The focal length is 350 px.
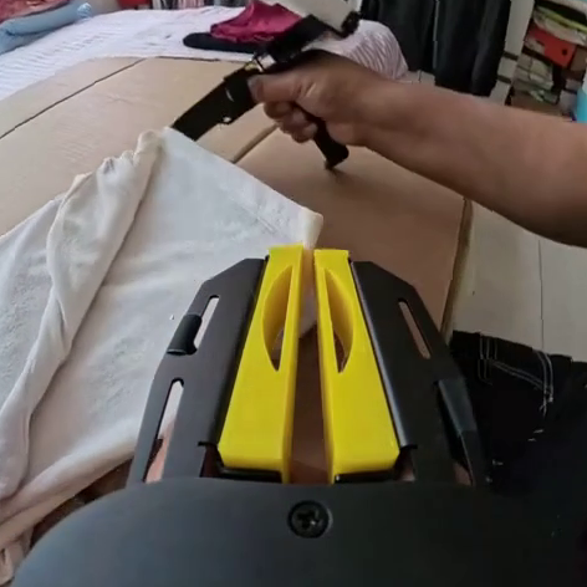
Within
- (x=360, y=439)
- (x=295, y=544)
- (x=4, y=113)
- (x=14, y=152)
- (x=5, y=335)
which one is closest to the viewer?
(x=295, y=544)

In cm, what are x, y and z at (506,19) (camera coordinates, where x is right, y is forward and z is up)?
(127.4, 140.7, 156.3)

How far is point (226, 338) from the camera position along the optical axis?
89 mm

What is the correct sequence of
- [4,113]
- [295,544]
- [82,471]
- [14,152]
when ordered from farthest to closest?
[4,113] → [14,152] → [82,471] → [295,544]

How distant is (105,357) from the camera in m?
0.245

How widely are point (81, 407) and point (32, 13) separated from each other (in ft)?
7.736

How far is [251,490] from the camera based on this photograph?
0.055m

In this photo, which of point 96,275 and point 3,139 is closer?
point 96,275

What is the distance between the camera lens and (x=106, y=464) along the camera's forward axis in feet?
0.657

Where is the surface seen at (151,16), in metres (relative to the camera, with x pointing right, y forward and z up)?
(-0.722, 1.295, 1.341)

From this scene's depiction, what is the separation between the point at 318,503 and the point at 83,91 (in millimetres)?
898

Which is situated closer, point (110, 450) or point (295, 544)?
point (295, 544)

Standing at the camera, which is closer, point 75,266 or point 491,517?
point 491,517

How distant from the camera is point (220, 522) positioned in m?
0.050

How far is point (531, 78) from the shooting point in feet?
6.124

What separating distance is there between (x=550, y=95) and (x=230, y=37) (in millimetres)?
2449

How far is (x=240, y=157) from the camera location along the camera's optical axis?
0.432 m

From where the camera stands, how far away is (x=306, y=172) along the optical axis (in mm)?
398

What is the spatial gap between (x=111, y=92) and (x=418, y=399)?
816mm

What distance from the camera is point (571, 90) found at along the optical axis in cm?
175.4

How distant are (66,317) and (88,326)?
0.020 meters

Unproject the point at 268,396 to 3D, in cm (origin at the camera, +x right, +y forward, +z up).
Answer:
(-0.6, 7.6, -2.3)

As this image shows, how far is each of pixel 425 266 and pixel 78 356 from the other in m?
0.299
